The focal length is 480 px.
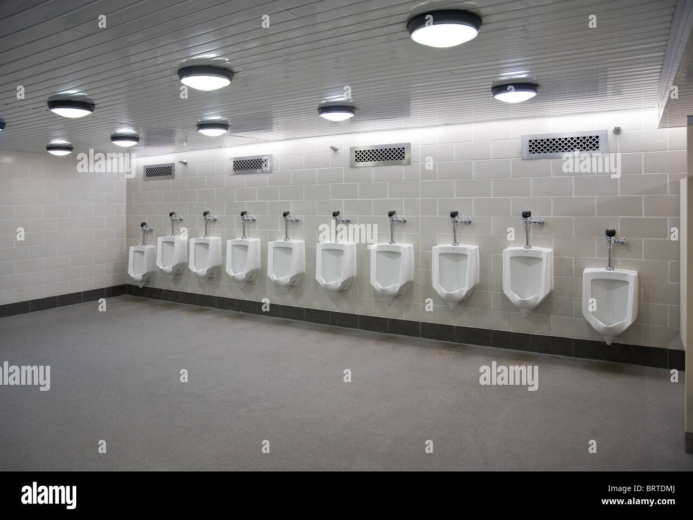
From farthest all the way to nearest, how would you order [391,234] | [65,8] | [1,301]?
[1,301] → [391,234] → [65,8]

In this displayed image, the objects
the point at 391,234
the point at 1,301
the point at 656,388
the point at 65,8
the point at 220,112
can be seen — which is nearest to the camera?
the point at 65,8

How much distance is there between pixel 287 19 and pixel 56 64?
1642mm

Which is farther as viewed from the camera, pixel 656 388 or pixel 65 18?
pixel 656 388

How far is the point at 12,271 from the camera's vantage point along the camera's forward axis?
652cm

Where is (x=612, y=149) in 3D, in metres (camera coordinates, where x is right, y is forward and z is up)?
(2.37, 4.26, 0.99)

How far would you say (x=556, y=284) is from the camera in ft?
14.8

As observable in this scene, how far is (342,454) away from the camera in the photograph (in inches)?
106

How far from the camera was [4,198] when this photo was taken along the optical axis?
6426 millimetres

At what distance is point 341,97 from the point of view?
153 inches

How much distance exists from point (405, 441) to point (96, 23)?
278 centimetres

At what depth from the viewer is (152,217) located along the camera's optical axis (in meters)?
7.48

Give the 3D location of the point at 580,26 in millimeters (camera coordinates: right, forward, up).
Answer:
(1155, 2361, 1149)

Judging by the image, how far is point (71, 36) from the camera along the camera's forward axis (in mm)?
2511

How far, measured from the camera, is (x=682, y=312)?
12.8 ft

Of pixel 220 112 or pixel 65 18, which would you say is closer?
pixel 65 18

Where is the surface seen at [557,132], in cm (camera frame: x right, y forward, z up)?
(198, 449, 120)

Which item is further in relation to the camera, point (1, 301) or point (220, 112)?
point (1, 301)

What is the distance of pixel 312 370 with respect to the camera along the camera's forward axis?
4173mm

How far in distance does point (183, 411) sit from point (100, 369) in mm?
1356

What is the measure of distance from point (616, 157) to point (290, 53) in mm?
3100

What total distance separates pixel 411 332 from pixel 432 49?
3.24 metres

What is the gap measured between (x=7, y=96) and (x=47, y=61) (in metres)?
1.18
